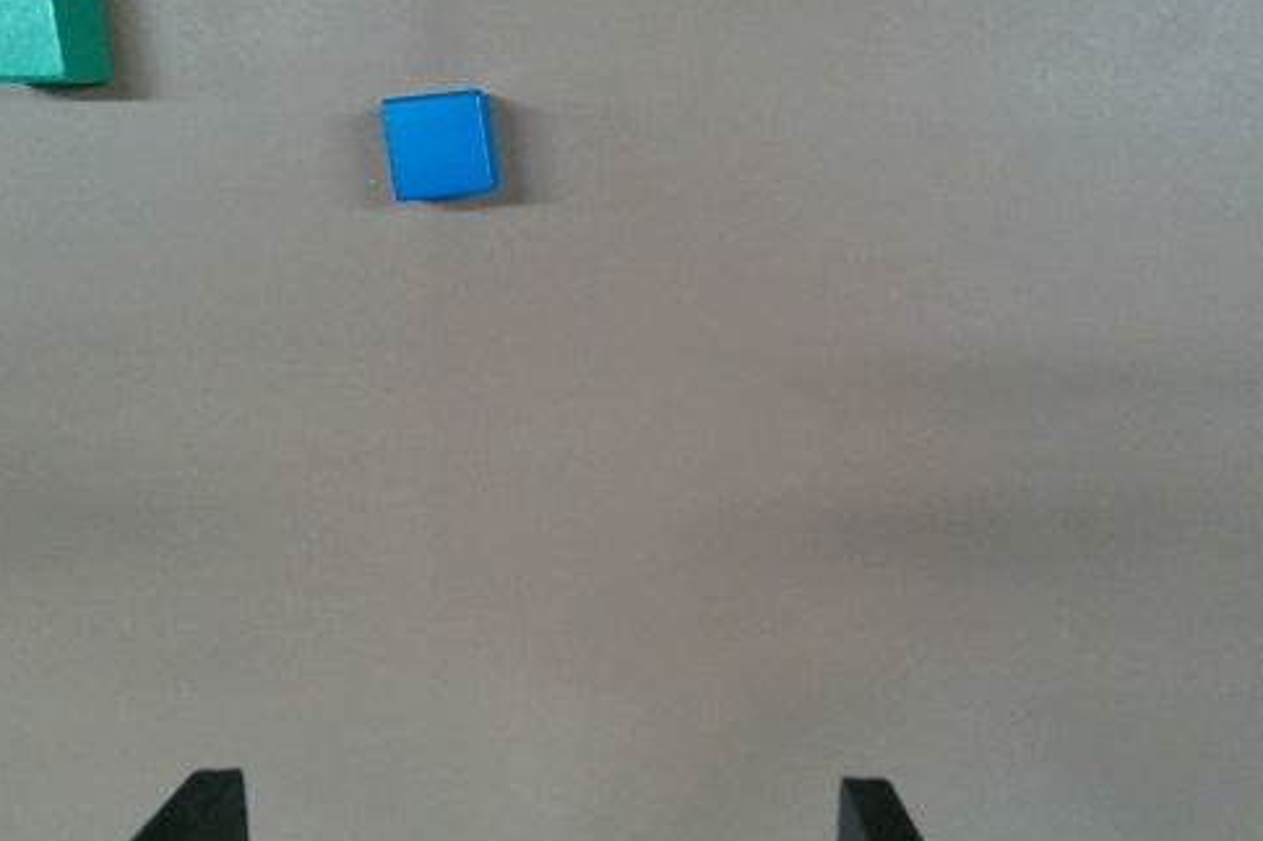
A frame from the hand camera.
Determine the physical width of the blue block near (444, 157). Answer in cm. 5.2 centimetres.
